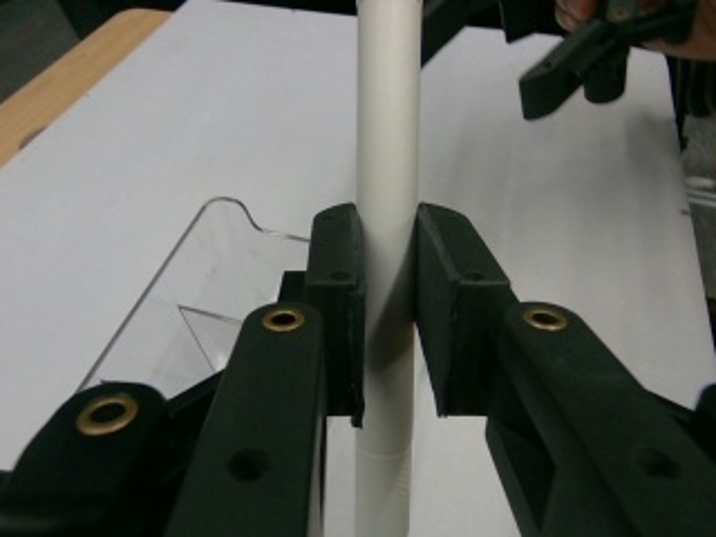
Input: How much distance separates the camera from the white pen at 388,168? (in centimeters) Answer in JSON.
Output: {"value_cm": 9}
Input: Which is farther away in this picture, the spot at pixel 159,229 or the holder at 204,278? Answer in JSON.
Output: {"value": "spot at pixel 159,229"}
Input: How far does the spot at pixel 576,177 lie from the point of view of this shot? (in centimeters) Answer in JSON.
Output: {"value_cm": 35}
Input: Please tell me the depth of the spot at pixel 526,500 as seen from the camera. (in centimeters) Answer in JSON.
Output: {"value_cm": 7}
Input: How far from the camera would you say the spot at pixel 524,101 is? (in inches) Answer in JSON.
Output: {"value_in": 8}
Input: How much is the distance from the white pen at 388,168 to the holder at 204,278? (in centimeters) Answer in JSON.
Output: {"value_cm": 14}
